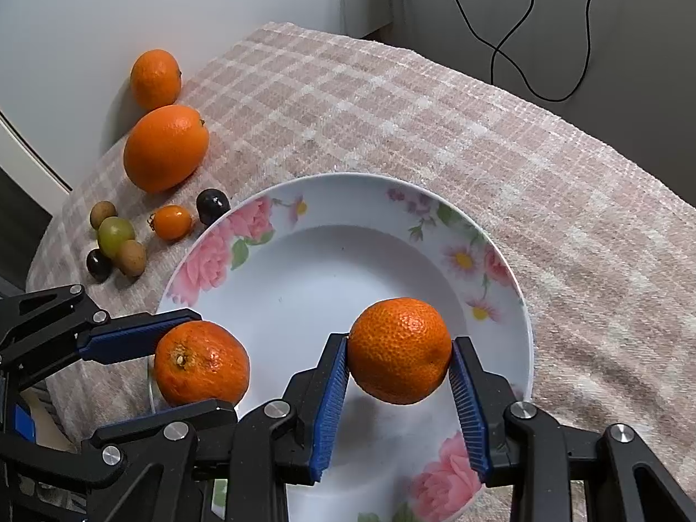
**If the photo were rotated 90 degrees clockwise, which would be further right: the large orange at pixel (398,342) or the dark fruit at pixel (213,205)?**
the dark fruit

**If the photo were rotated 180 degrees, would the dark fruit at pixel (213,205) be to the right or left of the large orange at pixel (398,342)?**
right

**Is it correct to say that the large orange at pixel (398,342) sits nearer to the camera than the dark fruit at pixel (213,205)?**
yes

